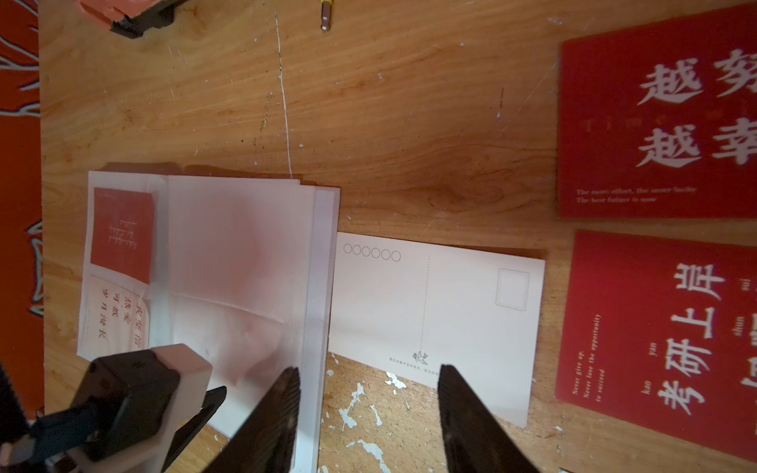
> How wide is the white card seen at 429,306, so I know how far to open the claw, in inches? Write numbers in words.
Four inches
> Give me a length estimate for the white card seen at 429,306. In inches, please. Write numbers in words.
Six inches
> depth of the sleeved red card seen at 124,209
In inches, please. Write numbers in words.
Twelve inches
> What's the spatial distance between the sleeved red card seen at 124,209 and the white card seen at 429,306, in inches? Write numbers in words.
Fourteen inches
